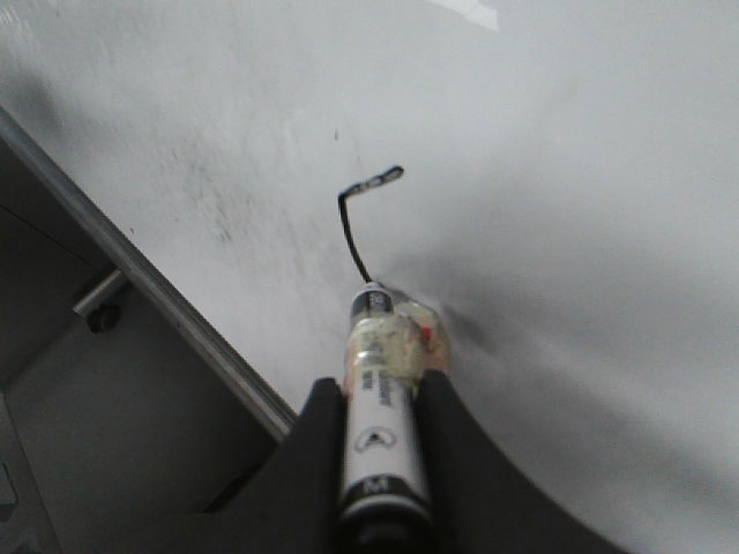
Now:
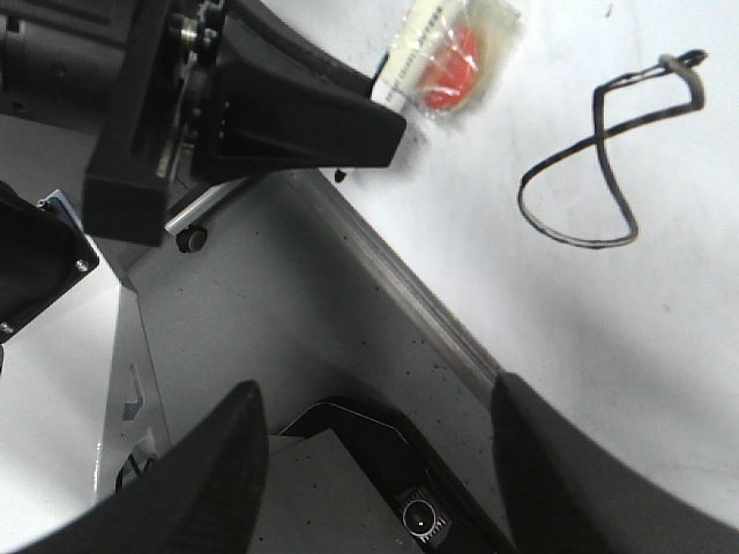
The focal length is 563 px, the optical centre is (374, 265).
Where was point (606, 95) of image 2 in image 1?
[347, 200]
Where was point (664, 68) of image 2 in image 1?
[380, 179]
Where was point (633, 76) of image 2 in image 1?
[361, 186]
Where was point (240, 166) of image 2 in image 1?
moved
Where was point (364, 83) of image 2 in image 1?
moved
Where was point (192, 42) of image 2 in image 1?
moved
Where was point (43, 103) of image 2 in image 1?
moved
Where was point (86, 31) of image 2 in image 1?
moved
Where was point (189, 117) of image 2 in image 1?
moved
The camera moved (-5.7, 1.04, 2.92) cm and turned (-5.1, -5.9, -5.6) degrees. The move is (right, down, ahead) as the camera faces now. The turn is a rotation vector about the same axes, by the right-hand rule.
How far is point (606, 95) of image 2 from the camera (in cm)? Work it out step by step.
Same point in image 1: (347, 200)
Lens distortion: small
Without the rotation = (347, 200) rotated by (5.1, 5.9, 5.6) degrees = (414, 149)
Disparity in x = 414 − 606 = -192 px
Pixels from centre = 414 − 374 = 40 px
Depth = (focal length × move right − pixels from centre × move ahead) ÷ disparity = (563 × (-5.7) − 40 × 2.92) ÷ (-192) = (-3209.1 − 116.8) ÷ (-192) = -3325.9 ÷ (-192) = 17.3 cm
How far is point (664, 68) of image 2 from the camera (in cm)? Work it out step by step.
Same point in image 1: (380, 179)
Lens distortion: small
Without the rotation = (380, 179) rotated by (5.1, 5.9, 5.6) degrees = (450, 130)
Disparity in x = 450 − 664 = -214 px
Pixels from centre = 450 − 374 = 76 px
Depth = (focal length × move right − pixels from centre × move ahead) ÷ disparity = (563 × (-5.7) − 76 × 2.92) ÷ (-214) = (-3209.1 − 221.92) ÷ (-214) = -3431.02 ÷ (-214) = 16.0 cm
